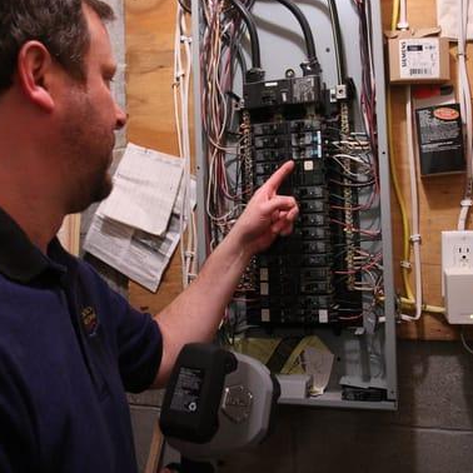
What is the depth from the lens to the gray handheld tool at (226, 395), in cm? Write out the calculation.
Opposite edges: (162, 401), (275, 401)
Physical size across the view ≈ 20.9 cm
Apparent size = 275 − 162 = 113 px
Focal length ≈ 480 px
Distance = focal length × physical size / apparent size = 480 × 20.9 / 113 = 88.8 cm
